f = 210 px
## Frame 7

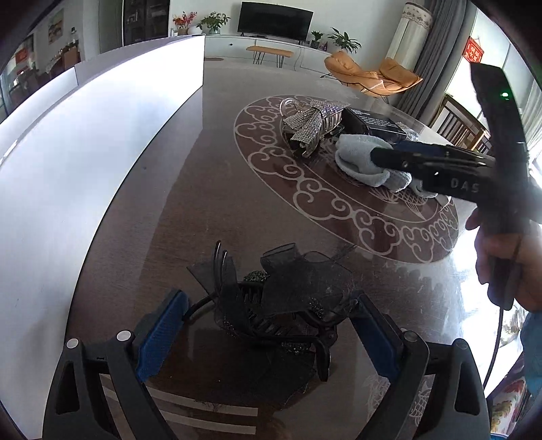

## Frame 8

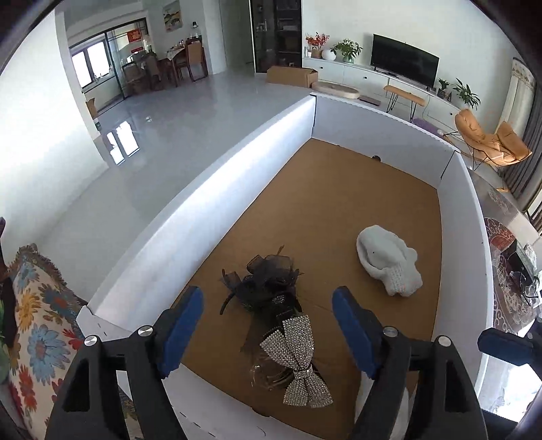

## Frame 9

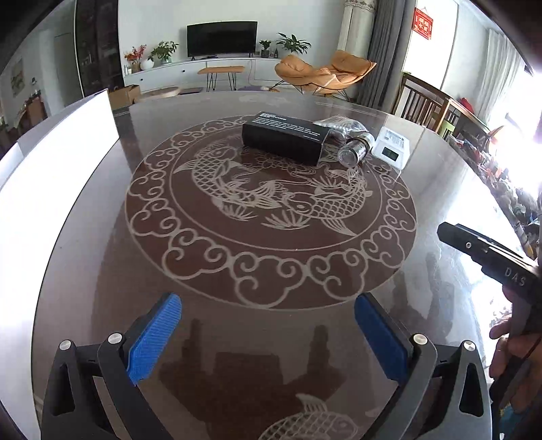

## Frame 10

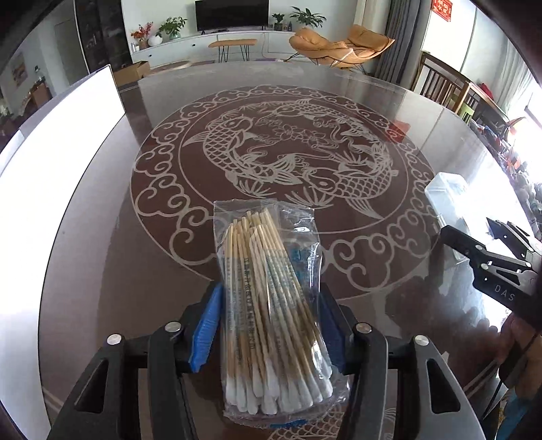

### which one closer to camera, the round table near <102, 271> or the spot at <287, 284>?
The spot at <287, 284>.

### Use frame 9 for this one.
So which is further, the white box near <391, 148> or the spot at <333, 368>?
The white box near <391, 148>.

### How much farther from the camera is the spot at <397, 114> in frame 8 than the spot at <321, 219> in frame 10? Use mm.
1564 millimeters.

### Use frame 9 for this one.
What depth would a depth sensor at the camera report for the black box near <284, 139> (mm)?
Roughly 227 millimeters.

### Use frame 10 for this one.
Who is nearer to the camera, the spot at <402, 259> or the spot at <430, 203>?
The spot at <402, 259>.

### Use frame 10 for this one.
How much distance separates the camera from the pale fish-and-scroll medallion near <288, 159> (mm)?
Roughly 186 millimeters.

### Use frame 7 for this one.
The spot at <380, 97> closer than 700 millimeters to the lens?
No.

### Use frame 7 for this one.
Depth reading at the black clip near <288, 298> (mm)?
Roughly 101 millimeters.

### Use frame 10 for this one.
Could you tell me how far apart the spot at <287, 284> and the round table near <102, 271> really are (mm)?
Roughly 143 millimeters.

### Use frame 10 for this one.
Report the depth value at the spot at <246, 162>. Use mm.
Roughly 183 millimeters.

